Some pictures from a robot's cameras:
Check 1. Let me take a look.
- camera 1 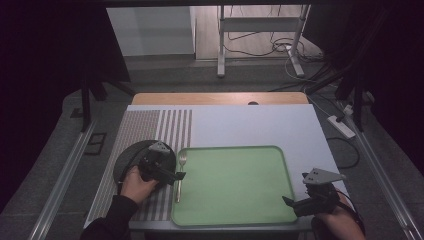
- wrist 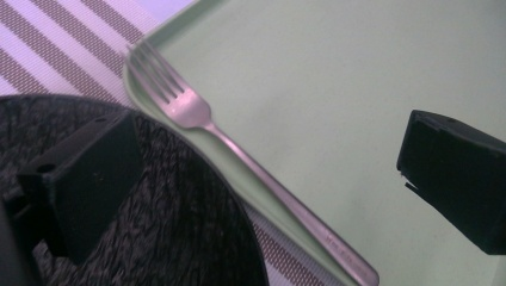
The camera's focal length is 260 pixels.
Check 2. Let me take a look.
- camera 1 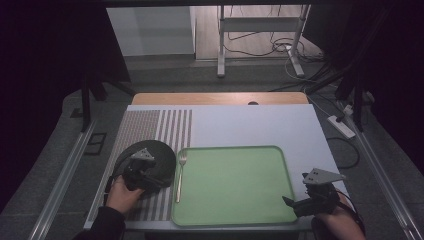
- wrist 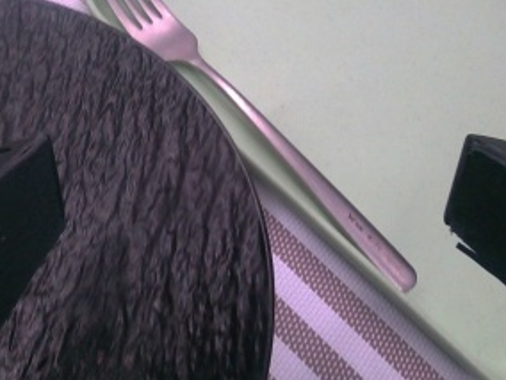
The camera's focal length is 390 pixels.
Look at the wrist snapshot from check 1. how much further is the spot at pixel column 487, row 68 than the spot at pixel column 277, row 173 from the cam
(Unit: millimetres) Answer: 52 mm
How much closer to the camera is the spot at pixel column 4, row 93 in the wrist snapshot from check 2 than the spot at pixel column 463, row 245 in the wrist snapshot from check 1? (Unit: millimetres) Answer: 26 mm
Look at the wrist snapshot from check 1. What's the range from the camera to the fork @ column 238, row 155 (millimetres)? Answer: 156 mm
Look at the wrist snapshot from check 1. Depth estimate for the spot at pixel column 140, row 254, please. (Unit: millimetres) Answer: 120 mm
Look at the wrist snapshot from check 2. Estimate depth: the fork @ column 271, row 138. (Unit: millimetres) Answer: 165 mm
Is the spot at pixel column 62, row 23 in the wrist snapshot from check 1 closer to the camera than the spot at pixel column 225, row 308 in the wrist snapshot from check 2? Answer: no
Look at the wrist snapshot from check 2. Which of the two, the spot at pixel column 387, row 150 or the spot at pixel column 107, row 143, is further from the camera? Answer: the spot at pixel column 387, row 150
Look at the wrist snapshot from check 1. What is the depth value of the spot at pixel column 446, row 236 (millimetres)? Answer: 158 mm
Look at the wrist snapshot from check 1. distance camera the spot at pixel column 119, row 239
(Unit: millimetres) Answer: 120 mm
